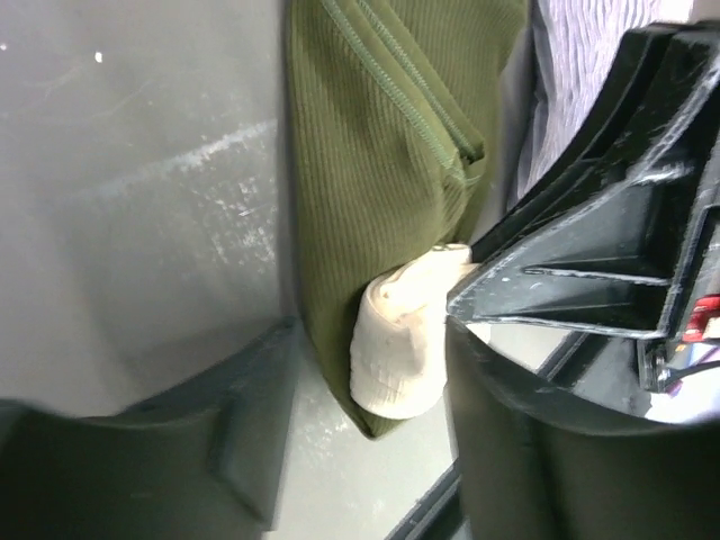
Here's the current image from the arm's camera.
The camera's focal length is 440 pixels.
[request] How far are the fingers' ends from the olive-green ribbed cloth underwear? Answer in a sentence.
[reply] It's 3.3 inches.
